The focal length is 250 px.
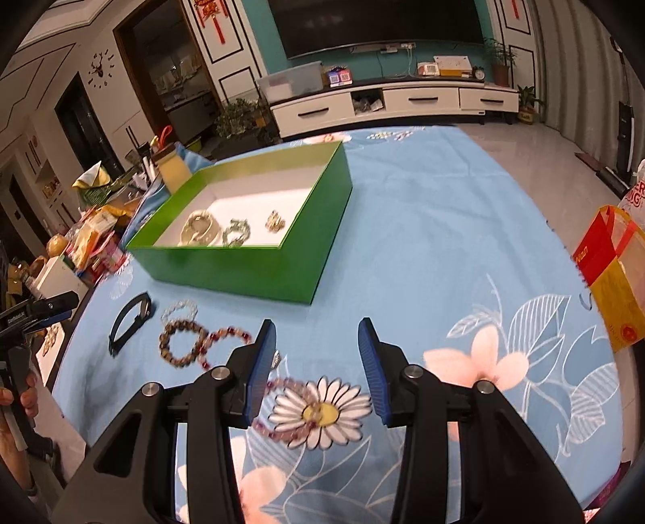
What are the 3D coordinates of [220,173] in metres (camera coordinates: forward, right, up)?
(0.391, -0.172, 0.156)

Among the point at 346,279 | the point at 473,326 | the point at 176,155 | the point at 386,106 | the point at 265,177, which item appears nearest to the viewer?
the point at 473,326

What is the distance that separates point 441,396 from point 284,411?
13.9 centimetres

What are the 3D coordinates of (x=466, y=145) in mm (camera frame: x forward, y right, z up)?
(368, 276, 219)

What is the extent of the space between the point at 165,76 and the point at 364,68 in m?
3.429

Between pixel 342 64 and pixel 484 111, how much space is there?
3.967 ft

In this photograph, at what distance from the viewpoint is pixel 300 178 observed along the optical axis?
1.179 ft

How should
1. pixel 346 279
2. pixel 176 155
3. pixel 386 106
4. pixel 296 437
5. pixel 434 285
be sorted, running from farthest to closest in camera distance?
1. pixel 386 106
2. pixel 176 155
3. pixel 346 279
4. pixel 434 285
5. pixel 296 437

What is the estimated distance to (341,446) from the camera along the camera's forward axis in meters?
0.135

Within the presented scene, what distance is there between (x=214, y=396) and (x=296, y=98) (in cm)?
191.6

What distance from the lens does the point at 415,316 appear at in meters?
0.190

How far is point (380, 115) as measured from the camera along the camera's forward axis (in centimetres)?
157.7

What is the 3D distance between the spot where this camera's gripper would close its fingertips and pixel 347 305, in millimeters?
89

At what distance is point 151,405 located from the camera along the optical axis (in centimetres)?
5.5

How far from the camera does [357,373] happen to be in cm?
17.1

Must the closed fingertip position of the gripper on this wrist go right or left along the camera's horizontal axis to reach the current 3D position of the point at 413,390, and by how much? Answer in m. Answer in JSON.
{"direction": "right", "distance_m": 0.030}

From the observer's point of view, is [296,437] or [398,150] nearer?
[296,437]

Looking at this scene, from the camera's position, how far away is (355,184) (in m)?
0.349

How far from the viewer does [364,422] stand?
14.4cm

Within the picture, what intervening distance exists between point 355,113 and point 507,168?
3.698 feet

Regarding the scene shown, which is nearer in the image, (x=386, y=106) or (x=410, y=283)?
(x=410, y=283)

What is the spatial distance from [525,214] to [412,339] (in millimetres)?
225

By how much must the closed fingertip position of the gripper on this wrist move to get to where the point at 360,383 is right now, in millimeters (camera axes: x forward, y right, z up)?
(36, 30, -52)

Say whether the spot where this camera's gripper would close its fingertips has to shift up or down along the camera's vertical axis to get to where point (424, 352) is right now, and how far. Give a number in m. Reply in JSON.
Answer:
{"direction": "down", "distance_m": 0.032}

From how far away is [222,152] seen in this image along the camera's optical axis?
1711 mm

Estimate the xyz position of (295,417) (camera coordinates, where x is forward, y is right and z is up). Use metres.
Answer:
(0.157, -0.017, -0.115)

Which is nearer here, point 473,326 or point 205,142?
point 473,326
